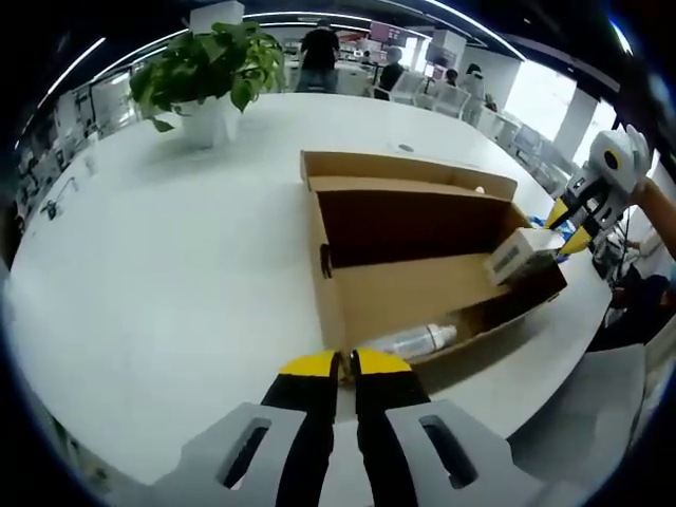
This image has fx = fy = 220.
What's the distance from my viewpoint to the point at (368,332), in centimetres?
20.6

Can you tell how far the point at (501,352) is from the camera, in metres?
0.205

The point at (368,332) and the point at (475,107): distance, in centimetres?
377.6

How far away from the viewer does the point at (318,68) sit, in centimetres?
193.9

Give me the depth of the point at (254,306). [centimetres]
20.6

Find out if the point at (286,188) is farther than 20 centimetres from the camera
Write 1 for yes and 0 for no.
1

